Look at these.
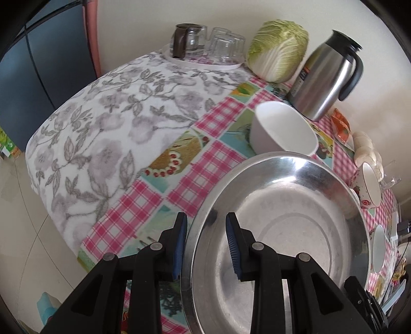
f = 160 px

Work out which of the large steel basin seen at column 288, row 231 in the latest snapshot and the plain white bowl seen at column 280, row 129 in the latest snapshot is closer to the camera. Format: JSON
{"estimate": "large steel basin"}
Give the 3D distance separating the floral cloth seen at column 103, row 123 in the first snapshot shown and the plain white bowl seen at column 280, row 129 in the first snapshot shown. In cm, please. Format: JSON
{"estimate_cm": 32.5}
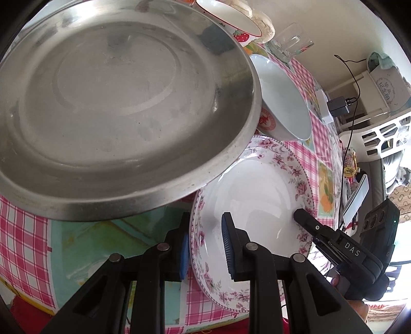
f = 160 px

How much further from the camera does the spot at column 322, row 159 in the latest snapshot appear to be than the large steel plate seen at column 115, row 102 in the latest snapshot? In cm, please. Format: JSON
{"estimate_cm": 19.0}
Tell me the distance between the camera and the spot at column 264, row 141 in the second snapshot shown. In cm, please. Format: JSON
{"estimate_cm": 14.7}
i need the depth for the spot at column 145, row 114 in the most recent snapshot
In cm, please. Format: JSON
{"estimate_cm": 9.9}
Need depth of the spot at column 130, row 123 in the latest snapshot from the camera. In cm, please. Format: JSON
{"estimate_cm": 9.3}
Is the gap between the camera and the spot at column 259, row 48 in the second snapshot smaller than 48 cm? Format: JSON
{"estimate": true}
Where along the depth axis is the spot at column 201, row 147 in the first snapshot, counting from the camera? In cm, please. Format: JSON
{"estimate_cm": 23.6}
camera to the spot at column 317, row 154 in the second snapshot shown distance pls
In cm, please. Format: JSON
{"estimate_cm": 26.8}
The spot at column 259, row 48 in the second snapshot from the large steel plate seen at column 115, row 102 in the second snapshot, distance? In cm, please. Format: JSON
{"estimate_cm": 34.3}
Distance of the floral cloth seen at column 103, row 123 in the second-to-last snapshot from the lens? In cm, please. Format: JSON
{"estimate_cm": 23.2}
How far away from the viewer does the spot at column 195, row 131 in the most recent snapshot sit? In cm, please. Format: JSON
{"estimate_cm": 10.9}
